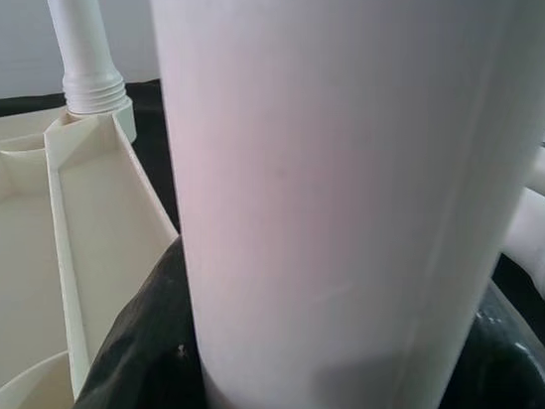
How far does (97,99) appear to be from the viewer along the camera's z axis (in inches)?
13.34

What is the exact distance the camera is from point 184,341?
0.192ft

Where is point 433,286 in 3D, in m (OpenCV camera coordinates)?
(0.023, 0.011, 0.057)

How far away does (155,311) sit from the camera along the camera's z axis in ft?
0.202

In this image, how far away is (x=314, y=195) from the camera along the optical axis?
2.00 inches

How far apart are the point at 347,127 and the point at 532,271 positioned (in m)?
0.199

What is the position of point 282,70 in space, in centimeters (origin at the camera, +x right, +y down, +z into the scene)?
(0.1, -1.5, 4.5)

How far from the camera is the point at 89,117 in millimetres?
330

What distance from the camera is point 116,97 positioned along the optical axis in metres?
0.349

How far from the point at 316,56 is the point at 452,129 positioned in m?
0.018

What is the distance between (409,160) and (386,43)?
1.4cm

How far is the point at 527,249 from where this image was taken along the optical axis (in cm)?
21.1

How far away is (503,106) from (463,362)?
39 millimetres

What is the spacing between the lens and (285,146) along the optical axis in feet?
0.160

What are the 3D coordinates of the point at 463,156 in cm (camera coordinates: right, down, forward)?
(2.3, -0.6, 4.8)

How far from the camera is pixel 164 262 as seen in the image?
0.072 metres

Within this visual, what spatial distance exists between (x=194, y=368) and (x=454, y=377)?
40mm

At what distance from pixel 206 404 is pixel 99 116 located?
319 millimetres
